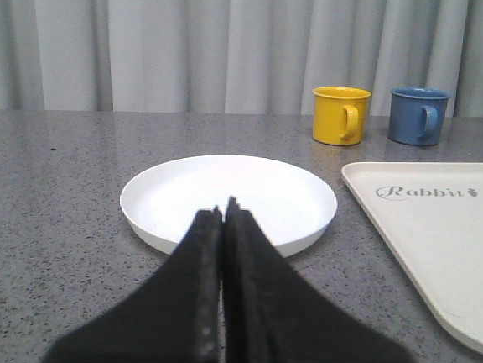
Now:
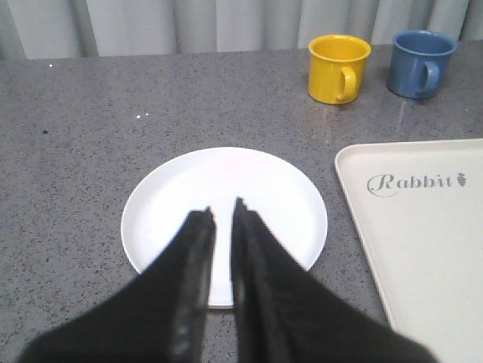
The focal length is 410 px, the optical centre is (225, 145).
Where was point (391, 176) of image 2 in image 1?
[400, 188]
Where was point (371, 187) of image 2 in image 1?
[380, 194]
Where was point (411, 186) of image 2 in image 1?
[421, 195]
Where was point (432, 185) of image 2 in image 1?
[442, 195]
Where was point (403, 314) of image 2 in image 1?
[427, 278]
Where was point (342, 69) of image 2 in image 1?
[344, 106]
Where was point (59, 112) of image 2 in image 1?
[69, 139]
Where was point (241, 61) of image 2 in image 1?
[247, 119]
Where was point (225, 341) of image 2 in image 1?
hidden
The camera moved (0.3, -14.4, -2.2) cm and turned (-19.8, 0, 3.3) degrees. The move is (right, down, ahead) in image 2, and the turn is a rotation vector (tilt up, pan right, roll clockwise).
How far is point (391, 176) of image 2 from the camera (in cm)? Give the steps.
Match in image 1: (400, 188)
Lens distortion: small
Without the rotation = (400, 188) rotated by (19.8, 0, -3.3) degrees = (403, 34)
Disparity in y = 34 − 176 = -142 px
Pixels from centre = 34 − 145 = -111 px
Depth = (focal length × move down − pixels from centre × move ahead) ÷ disparity = (410 × (-14.4) − (-111) × (-2.2)) ÷ (-142) = (-5904 − 244.2) ÷ (-142) = -6148.2 ÷ (-142) = 43.3 cm
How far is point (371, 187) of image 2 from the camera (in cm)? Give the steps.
Match in image 1: (380, 194)
Lens distortion: small
Without the rotation = (380, 194) rotated by (19.8, 0, -3.3) degrees = (382, 41)
Disparity in y = 41 − 187 = -146 px
Pixels from centre = 41 − 145 = -104 px
Depth = (focal length × move down − pixels from centre × move ahead) ÷ disparity = (410 × (-14.4) − (-104) × (-2.2)) ÷ (-146) = (-5904 − 228.8) ÷ (-146) = -6132.8 ÷ (-146) = 42.0 cm
